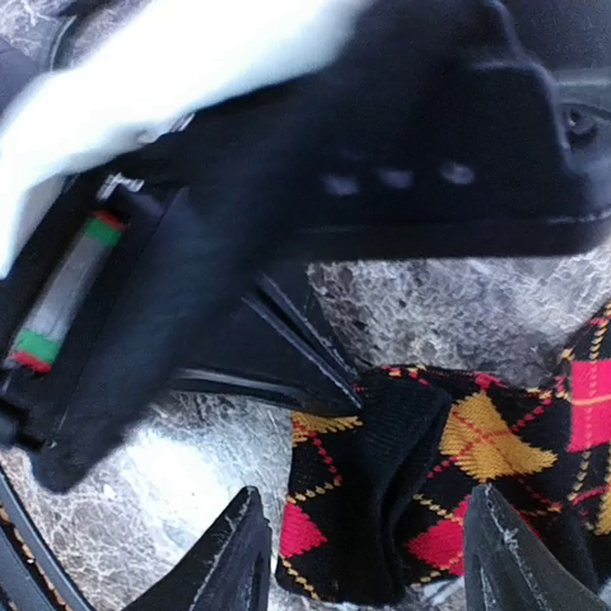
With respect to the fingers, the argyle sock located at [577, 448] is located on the right.
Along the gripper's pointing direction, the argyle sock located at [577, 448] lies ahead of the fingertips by 0.03 m.
